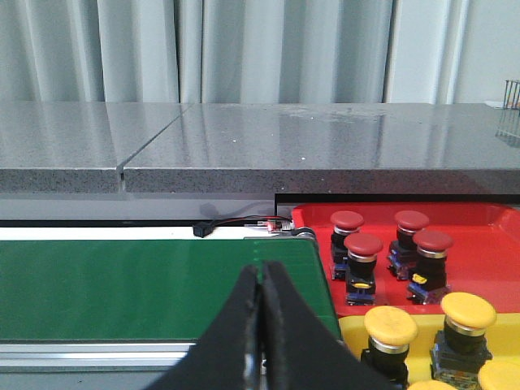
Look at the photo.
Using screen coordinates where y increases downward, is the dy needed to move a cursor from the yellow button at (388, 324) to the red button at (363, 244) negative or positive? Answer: negative
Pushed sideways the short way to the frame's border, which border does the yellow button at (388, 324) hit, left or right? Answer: right
